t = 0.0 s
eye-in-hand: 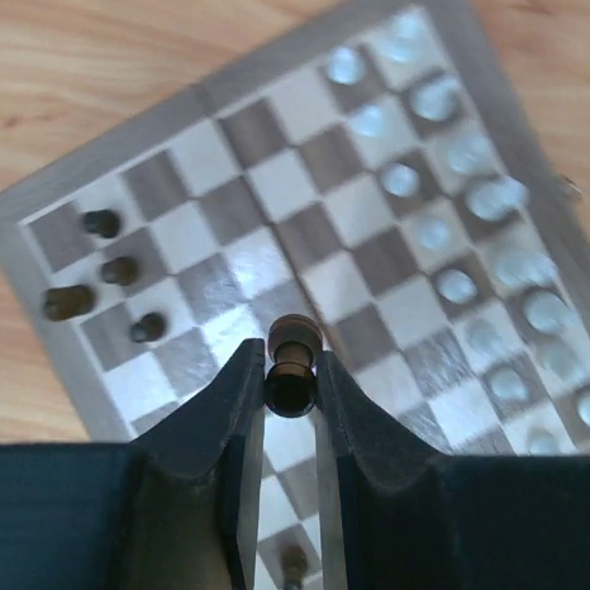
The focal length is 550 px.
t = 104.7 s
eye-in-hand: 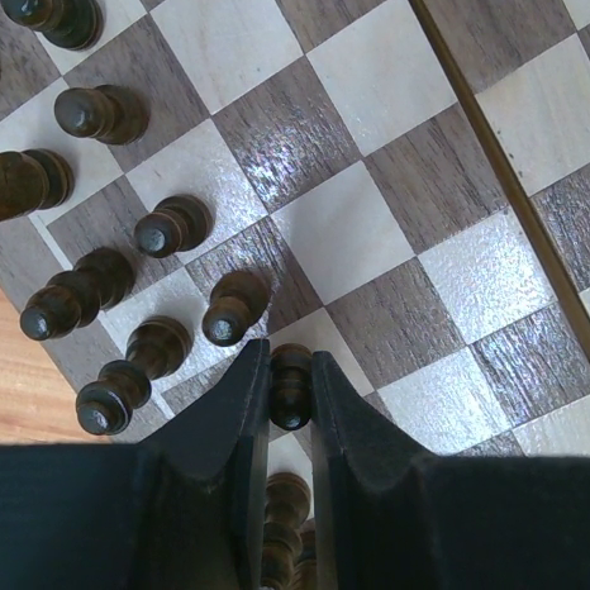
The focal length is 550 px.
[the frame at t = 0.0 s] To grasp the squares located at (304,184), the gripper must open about 28 millimetres.
